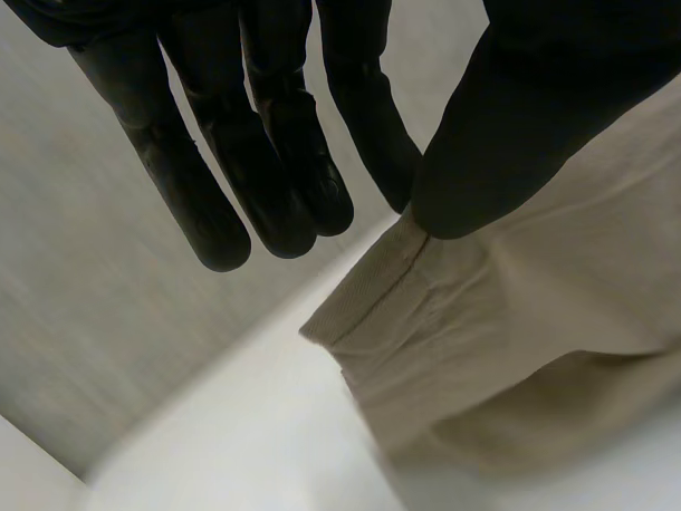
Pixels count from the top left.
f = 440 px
How far off is pixel <11, 325> from whoever took this picture in millimeters? Answer: 619 millimeters
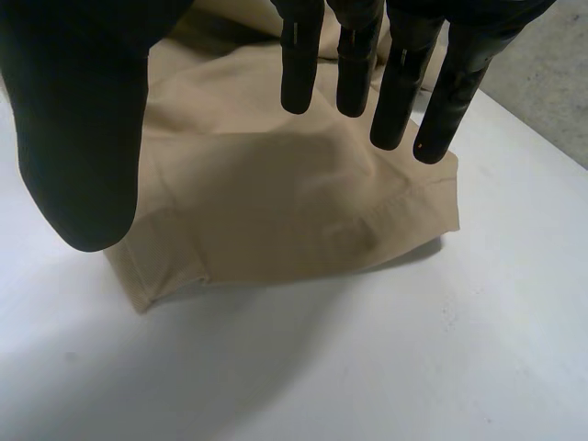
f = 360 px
How far off is pixel <503, 160> from whoever took this picture in millimeters? Answer: 525 millimeters
